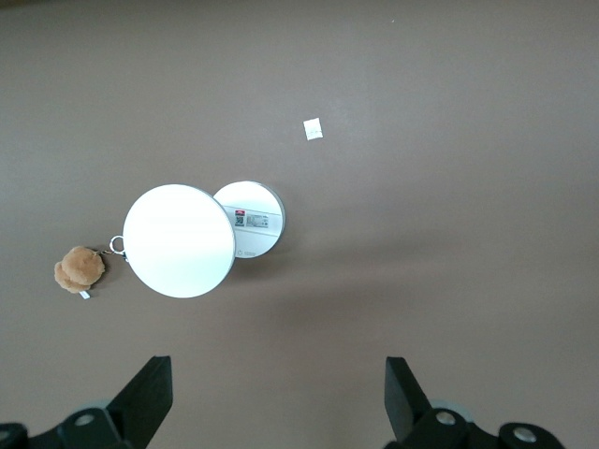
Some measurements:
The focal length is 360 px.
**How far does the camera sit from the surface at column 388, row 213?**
approximately 57 centimetres

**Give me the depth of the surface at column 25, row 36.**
approximately 56 centimetres

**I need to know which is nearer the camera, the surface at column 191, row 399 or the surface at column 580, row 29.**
the surface at column 580, row 29

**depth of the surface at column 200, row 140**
approximately 57 centimetres

